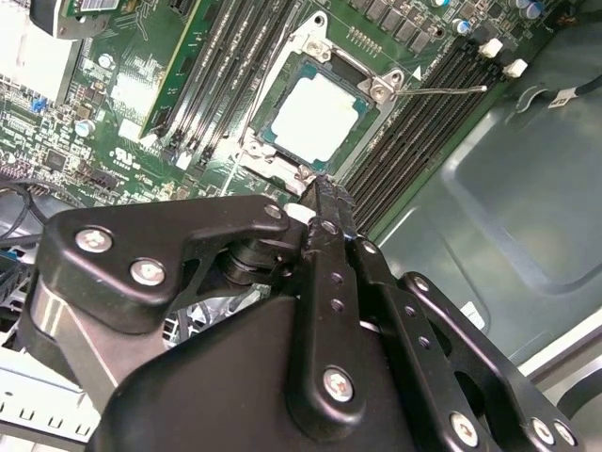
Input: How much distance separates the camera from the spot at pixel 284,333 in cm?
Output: 7.7
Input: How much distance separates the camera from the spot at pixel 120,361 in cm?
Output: 6.2
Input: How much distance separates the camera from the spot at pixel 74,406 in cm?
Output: 25.3
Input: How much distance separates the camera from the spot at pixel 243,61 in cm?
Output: 21.4
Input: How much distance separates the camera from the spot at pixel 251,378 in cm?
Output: 6.3
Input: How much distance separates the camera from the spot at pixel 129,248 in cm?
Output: 7.2
